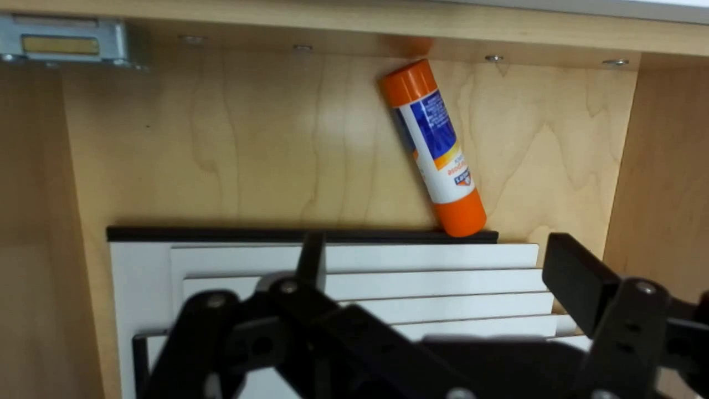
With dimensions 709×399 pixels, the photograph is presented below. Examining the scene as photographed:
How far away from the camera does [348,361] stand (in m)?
0.09

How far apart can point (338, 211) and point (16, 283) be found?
153mm

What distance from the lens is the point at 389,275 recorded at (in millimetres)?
251

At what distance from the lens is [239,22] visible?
136mm

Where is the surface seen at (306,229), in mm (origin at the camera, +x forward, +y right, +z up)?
(244, -30, -17)

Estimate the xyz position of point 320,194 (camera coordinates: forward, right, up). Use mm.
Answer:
(241, -22, 4)

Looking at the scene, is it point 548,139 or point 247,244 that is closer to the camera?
point 247,244

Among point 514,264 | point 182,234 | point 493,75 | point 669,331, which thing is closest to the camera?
point 669,331

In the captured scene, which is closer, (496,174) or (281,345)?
(281,345)

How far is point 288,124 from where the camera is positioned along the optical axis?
0.23m

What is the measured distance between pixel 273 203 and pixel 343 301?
0.07 metres

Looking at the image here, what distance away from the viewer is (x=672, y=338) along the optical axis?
4.35 inches

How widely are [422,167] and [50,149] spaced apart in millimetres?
186

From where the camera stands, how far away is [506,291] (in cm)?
27.3

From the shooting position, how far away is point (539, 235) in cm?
28.2

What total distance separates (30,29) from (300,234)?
0.15 metres

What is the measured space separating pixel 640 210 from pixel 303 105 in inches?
8.92

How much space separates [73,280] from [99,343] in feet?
0.16

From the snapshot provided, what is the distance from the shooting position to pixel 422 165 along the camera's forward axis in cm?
23.3

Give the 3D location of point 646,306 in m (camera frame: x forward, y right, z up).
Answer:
(0.105, 0.075, -0.027)

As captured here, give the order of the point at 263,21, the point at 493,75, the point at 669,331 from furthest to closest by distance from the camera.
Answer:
the point at 493,75, the point at 263,21, the point at 669,331

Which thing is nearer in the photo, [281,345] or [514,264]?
[281,345]

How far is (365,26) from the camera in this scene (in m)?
0.14
